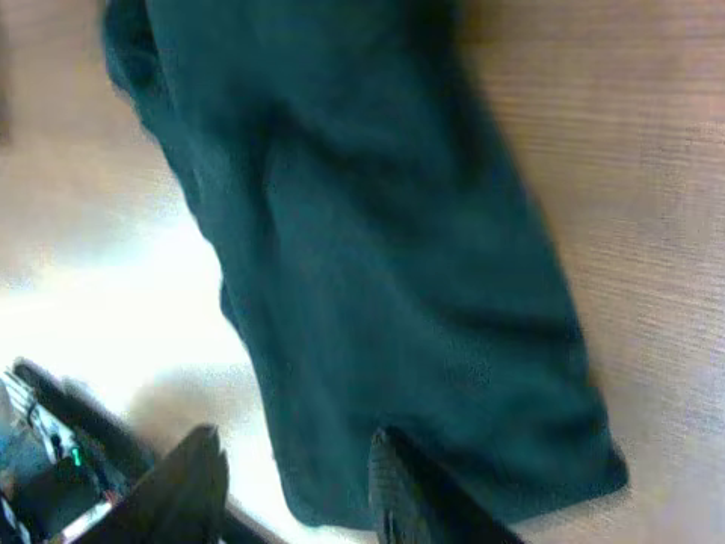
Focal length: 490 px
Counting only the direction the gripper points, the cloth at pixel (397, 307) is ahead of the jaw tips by 9 cm.
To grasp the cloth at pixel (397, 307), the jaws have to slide right.
